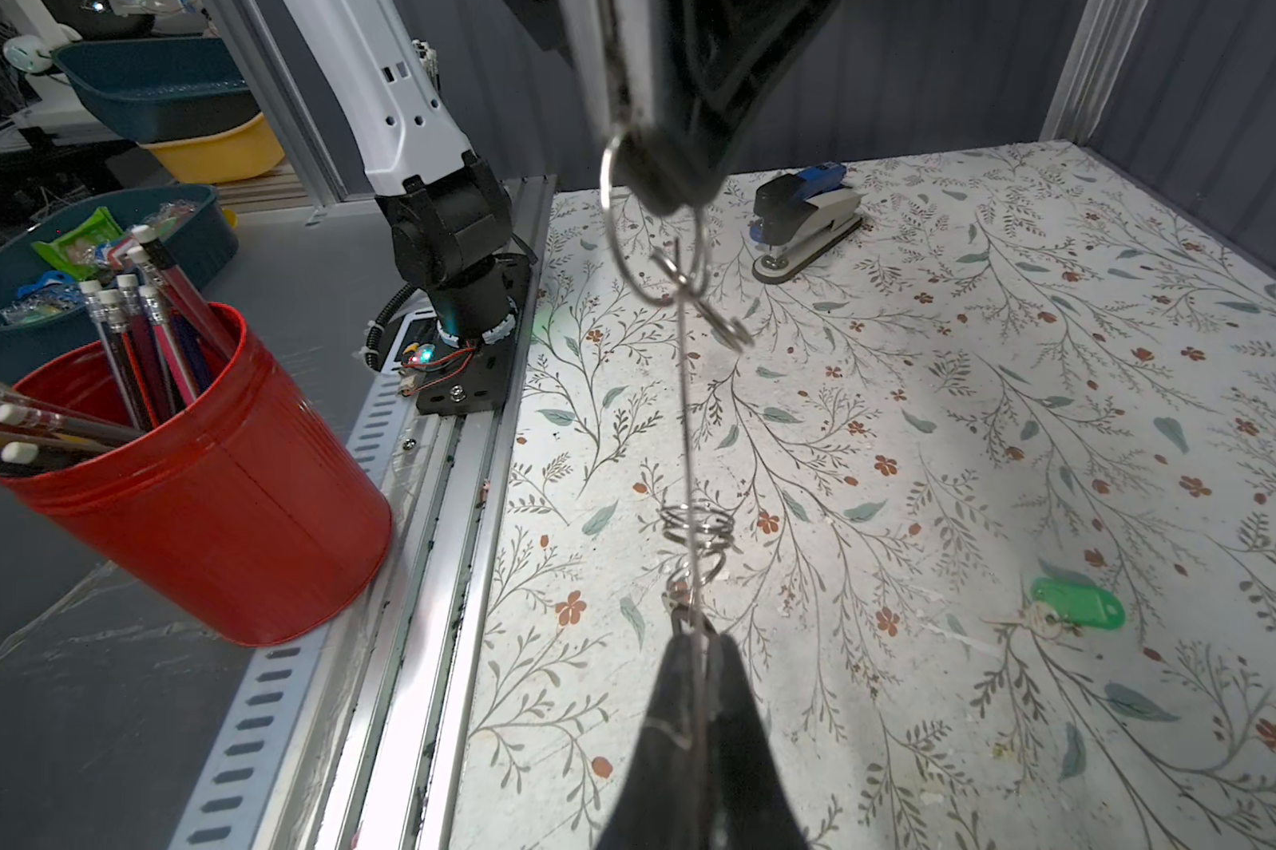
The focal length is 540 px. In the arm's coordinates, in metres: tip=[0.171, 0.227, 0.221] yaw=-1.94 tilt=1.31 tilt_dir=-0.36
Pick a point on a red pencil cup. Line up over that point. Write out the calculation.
Red pencil cup: pixel (235, 508)
Going straight down, the gripper lands: below the picture
Offset right in the picture ≈ -0.223 m
Offset up in the picture ≈ 0.112 m
Picture right, in the arm's axes = (cos(yaw), sin(yaw)) = (cos(-1.94), sin(-1.94)) = (-0.361, -0.933)
Picture up, in the arm's axes = (-sin(yaw), cos(yaw)) = (0.933, -0.361)
Move = offset right * picture right + offset up * picture up = -0.223 * (-0.361, -0.933) + 0.112 * (0.933, -0.361) = (0.185, 0.168) m
Goal = tip + move = (0.171, 0.227) + (0.185, 0.168) = (0.356, 0.395) m
Distance to move = sqrt(0.185^2 + 0.168^2) = 0.250 m
Lined up before moving (within 0.02 m)? 0.250 >= 0.02, so no
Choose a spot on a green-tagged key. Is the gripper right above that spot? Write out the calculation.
Green-tagged key: pixel (1087, 605)
Going straight down, the gripper lands: below the picture
Offset right in the picture ≈ 0.218 m
Offset up in the picture ≈ 0.102 m
Picture right, in the arm's axes = (cos(yaw), sin(yaw)) = (cos(-1.94), sin(-1.94)) = (-0.361, -0.933)
Picture up, in the arm's axes = (-sin(yaw), cos(yaw)) = (0.933, -0.361)
Move = offset right * picture right + offset up * picture up = 0.218 * (-0.361, -0.933) + 0.102 * (0.933, -0.361) = (0.016, -0.240) m
Goal = tip + move = (0.171, 0.227) + (0.016, -0.240) = (0.187, -0.013) m
Distance to move = sqrt(0.016^2 + (-0.240)^2) = 0.241 m
Lined up (within 0.02 m)? 0.241 >= 0.02, so no
